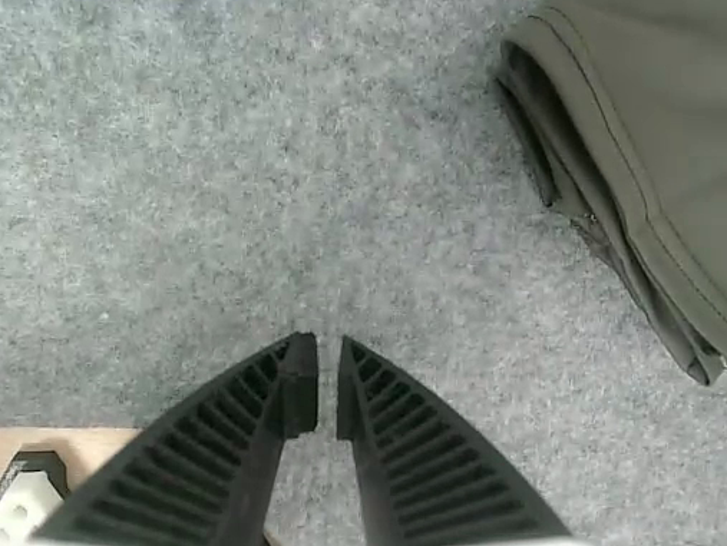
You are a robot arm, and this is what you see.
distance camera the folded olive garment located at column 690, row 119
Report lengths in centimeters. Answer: 23.3
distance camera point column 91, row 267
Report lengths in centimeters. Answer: 22.8
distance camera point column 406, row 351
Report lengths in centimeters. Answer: 25.7
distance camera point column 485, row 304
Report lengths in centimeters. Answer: 25.9
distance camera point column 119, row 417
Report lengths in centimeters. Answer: 23.9
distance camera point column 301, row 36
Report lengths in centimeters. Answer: 22.6
